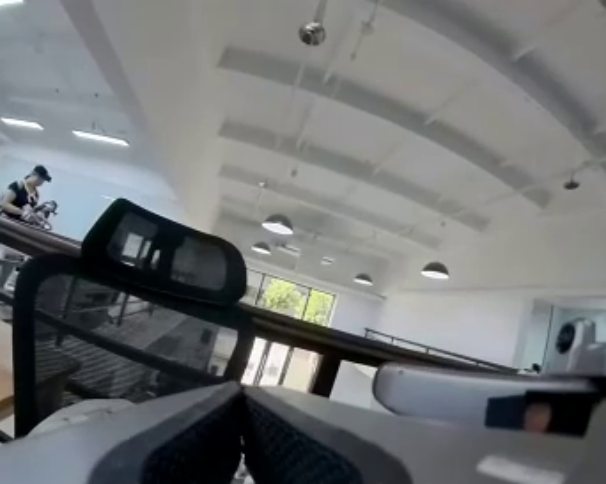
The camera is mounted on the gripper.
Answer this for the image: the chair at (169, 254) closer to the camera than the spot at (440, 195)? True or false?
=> True
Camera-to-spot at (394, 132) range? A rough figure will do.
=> 3.8m or so.
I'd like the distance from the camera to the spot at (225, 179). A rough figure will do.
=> Depth: 5.4m.
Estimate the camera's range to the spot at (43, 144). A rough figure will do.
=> About 3.7m from the camera.
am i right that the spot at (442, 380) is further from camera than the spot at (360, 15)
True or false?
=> False
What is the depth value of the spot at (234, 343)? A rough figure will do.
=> Depth: 0.6m.
